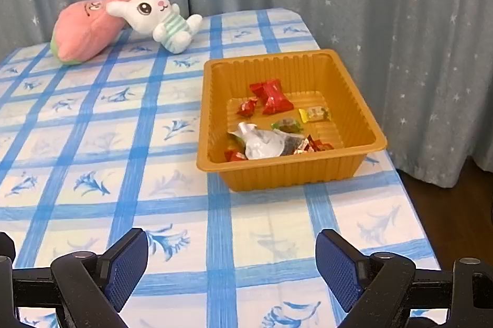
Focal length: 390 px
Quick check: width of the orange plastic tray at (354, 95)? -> 21.5 cm
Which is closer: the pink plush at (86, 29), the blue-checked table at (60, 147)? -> the blue-checked table
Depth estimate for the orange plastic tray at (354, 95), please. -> 50.4 cm
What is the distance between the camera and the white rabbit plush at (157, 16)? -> 76.4 cm
